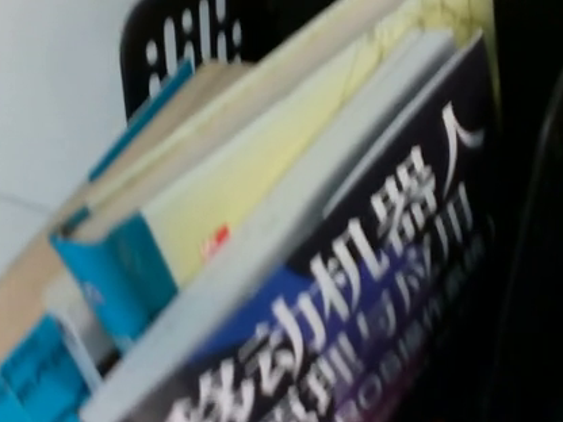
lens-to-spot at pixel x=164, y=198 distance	9.0 in
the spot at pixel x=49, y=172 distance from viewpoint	23.7 in
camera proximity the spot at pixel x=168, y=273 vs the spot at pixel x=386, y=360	the spot at pixel x=168, y=273
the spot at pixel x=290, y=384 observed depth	10.0 in
